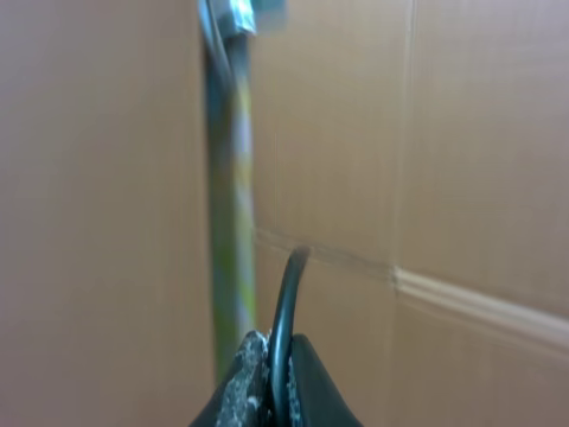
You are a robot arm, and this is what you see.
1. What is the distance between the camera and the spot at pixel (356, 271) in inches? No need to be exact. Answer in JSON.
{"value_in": 16}
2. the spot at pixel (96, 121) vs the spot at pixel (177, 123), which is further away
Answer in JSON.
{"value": "spot at pixel (177, 123)"}
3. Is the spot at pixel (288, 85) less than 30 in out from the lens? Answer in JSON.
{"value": true}
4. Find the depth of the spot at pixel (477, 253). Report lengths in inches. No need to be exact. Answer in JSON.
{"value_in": 13}
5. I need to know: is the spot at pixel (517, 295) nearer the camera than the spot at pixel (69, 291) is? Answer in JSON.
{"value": true}
